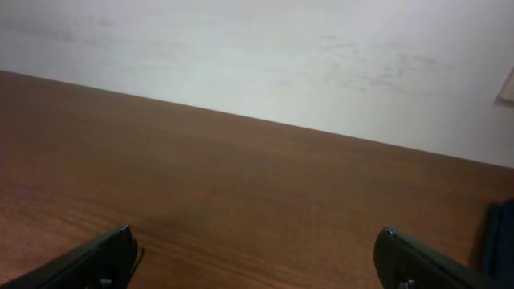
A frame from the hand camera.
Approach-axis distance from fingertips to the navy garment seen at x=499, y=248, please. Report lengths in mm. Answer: 174 millimeters
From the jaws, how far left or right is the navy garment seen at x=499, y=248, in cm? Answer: Right by 30.9 centimeters
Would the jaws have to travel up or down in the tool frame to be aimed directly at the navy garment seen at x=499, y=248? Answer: Down
